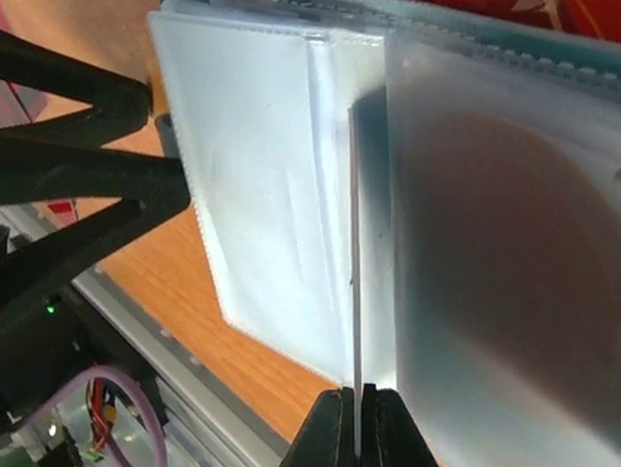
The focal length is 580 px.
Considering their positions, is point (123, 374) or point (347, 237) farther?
point (123, 374)

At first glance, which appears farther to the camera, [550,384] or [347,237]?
[347,237]

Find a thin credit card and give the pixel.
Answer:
(356, 264)

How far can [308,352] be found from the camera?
139 millimetres

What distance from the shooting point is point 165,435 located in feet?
1.22

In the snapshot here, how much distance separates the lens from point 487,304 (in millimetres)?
88

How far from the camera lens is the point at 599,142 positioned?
63 mm

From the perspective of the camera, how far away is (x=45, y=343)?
0.38 meters

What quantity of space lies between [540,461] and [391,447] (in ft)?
0.12

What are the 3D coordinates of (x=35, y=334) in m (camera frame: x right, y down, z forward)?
(-0.175, 0.065, 0.381)

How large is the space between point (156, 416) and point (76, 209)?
0.420ft

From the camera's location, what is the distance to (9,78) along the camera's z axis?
0.17 metres

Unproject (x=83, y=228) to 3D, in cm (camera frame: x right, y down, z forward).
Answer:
(-6.1, -0.1, 15.9)

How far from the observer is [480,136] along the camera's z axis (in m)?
0.08

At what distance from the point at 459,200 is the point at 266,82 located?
4.6 cm

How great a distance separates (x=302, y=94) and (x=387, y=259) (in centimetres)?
3.5

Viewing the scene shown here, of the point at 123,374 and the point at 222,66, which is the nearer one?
the point at 222,66

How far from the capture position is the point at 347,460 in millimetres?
72
